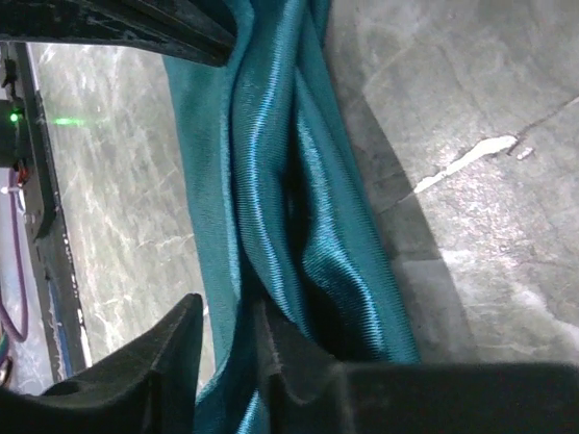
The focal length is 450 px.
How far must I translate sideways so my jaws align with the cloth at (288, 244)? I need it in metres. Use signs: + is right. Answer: +0.018
